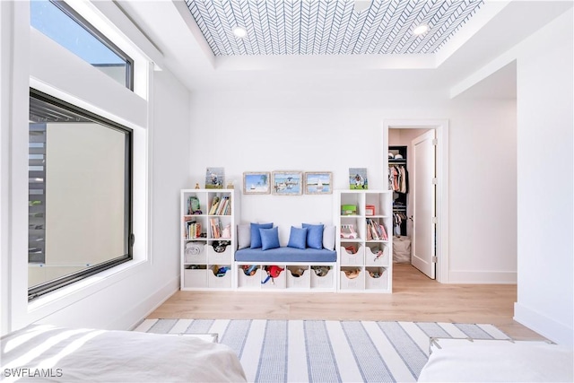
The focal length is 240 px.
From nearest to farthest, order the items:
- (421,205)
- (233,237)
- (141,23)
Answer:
(141,23) → (233,237) → (421,205)

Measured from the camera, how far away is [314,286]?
10.0 feet

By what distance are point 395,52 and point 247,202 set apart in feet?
8.43

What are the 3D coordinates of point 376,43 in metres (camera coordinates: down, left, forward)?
(-1.55, -0.94, 2.55)

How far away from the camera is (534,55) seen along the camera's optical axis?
7.07ft

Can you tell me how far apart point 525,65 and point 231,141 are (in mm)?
3248

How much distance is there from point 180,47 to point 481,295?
14.1ft

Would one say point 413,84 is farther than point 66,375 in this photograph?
Yes

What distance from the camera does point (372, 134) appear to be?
340 cm

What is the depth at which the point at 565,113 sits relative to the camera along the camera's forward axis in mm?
1921

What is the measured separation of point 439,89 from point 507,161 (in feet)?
4.40

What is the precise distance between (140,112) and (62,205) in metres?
1.04

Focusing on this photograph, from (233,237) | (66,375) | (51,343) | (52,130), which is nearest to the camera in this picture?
(66,375)

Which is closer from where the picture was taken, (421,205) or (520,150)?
(520,150)

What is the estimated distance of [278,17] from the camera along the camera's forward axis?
213 cm

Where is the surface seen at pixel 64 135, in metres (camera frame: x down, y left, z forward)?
(-0.39, 1.58, 1.72)

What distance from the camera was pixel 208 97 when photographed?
3414mm

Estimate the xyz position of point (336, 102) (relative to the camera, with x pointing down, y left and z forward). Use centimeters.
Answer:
(-124, -70, 340)

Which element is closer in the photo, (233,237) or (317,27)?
(317,27)

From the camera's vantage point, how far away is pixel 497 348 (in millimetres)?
911

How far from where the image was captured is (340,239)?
121 inches

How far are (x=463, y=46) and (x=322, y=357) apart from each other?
9.90 feet

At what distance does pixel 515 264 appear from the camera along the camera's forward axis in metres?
3.27
